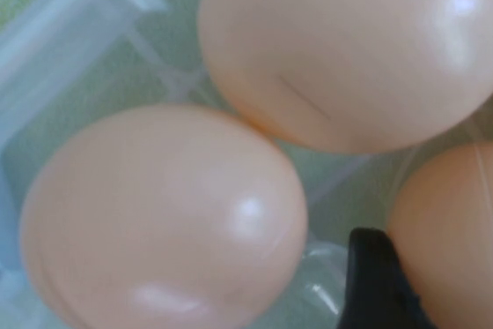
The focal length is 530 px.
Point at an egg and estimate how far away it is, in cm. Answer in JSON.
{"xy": [164, 223], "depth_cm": 8.3}
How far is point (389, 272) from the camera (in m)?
0.093
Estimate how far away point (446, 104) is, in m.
0.083
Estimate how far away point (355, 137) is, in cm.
8.7
